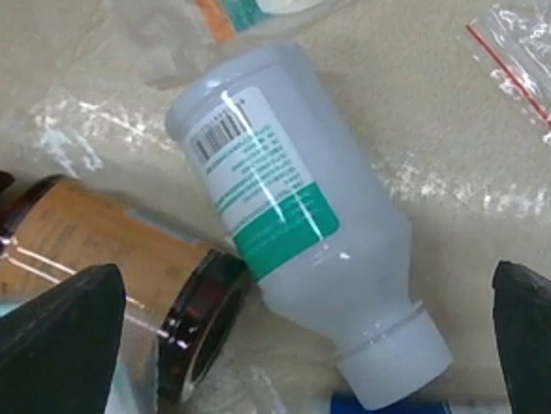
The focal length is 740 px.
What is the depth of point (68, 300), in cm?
11.8
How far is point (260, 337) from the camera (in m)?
0.23
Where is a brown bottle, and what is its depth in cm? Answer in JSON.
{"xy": [27, 238], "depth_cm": 19.7}
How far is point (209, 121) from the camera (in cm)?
19.4
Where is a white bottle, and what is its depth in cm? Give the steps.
Location: (316, 226)
Edge pixels: (220, 66), (415, 391)
Size in the image = √((415 − 220)² + (391 − 66)²) = 379 px
Actual size ≈ 9.8 cm
Distance from the camera = focal length × actual size ÷ size in the image = 740 × 9.8 ÷ 379 = 19.1 cm
